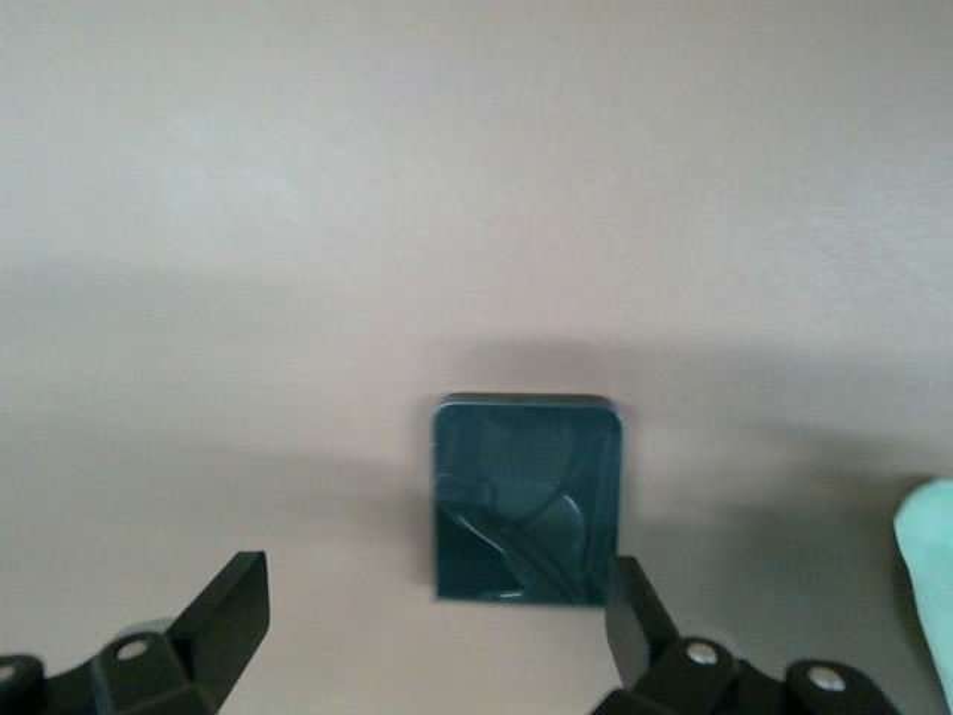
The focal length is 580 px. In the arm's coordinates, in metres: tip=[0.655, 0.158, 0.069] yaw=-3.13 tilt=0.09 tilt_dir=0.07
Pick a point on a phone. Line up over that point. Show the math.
Phone: pixel (523, 501)
Where the gripper would land: (465, 493)
Gap right in the image ≈ 0.023 m
Gap up in the image ≈ -0.003 m
Image right, in the arm's axes = (cos(yaw), sin(yaw)) = (cos(-3.13), sin(-3.13)) = (-1.000, -0.012)
Image up, in the arm's axes = (-sin(yaw), cos(yaw)) = (0.012, -1.000)
Move = gap right × image right + gap up × image up = 0.023 × (-1.000, -0.012) + (-0.003) × (0.012, -1.000) = (-0.023, 0.003) m
Goal = tip + move = (0.655, 0.158) + (-0.023, 0.003) = (0.632, 0.161) m
Distance to move = √((-0.023)² + 0.003²) = 0.023 m
Already lined up (within 0.02 m)? 0.023 ≥ 0.02, so no
